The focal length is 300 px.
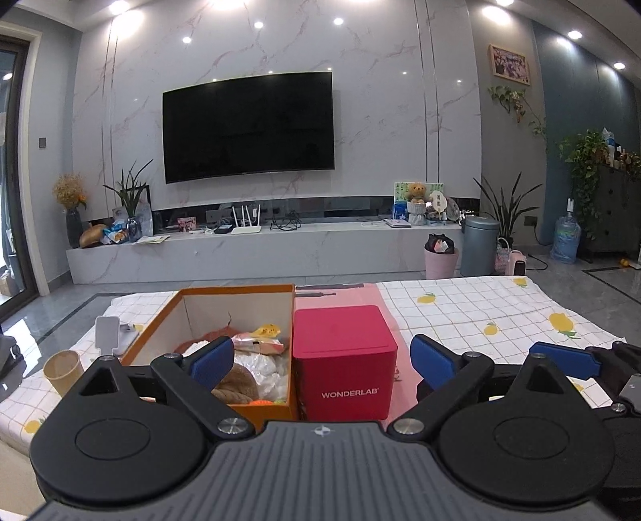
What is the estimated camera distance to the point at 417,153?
1.993 m

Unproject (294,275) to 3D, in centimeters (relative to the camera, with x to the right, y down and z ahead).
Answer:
(-18.1, 5.1, 197.5)

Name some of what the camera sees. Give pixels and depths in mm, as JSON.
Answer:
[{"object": "open orange cardboard box", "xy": [158, 330], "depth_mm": 403}, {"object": "dark television", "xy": [248, 126], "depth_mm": 1792}]

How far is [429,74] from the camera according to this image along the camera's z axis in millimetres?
1782

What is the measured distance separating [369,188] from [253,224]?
0.859m

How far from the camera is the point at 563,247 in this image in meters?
2.031

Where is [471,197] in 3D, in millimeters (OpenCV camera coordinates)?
(1188, -552, 2113)

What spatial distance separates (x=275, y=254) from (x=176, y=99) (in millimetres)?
1343

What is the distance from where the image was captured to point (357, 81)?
1.798m

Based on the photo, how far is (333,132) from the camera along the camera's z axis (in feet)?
6.009

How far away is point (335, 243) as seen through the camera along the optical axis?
1.916 meters

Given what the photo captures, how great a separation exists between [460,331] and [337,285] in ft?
1.136

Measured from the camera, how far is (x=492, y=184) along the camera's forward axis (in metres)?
2.073

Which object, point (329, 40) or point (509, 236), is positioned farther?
point (509, 236)

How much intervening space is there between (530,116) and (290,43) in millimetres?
2064

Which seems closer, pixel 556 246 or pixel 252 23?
pixel 252 23

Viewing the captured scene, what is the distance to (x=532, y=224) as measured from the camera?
220.5 cm

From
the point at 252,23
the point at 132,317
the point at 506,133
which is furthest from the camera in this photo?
the point at 506,133
